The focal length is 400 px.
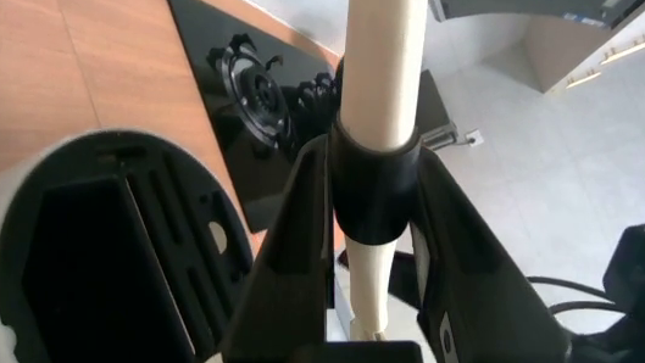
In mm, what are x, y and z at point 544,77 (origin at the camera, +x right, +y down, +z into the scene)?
(1035, -486, 1765)

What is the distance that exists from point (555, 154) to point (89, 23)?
77.65 inches

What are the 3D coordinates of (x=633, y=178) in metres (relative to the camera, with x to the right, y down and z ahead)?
(1.415, -0.013, 1.702)

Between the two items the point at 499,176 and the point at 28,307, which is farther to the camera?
the point at 499,176

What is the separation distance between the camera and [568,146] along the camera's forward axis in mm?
1817

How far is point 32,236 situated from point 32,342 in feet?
0.114

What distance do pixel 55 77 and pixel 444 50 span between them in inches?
59.32

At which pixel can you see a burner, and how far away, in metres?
[255, 89], 0.712 metres

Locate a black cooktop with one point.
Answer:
(213, 40)

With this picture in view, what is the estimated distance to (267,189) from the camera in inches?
25.99

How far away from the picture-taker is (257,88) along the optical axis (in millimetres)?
723

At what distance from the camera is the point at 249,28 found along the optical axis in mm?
793

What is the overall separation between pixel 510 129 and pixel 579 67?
0.567 metres

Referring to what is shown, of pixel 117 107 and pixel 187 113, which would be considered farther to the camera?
pixel 187 113

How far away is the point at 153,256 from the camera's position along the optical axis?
180 millimetres

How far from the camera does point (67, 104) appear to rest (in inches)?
15.12

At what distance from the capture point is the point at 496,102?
6.254 ft

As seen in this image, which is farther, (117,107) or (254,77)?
(254,77)

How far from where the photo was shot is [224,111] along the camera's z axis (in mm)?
626
